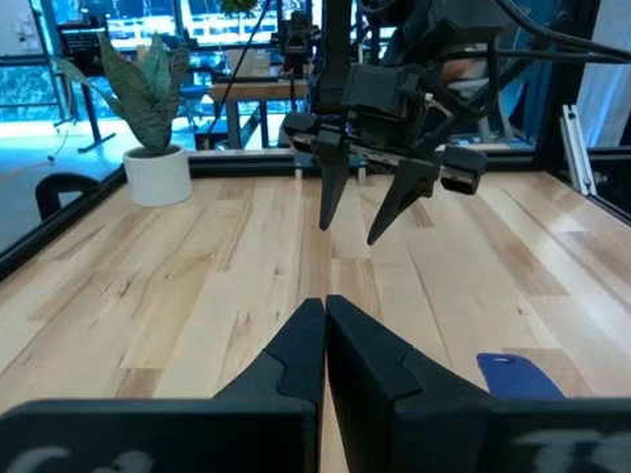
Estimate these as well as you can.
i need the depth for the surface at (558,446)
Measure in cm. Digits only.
3.7
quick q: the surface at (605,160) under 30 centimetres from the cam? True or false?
False
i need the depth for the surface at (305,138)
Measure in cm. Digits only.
39.0
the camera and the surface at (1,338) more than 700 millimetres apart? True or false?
False
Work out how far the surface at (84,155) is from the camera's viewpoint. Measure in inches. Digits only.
152.3
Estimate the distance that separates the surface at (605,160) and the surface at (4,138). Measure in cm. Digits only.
535.5
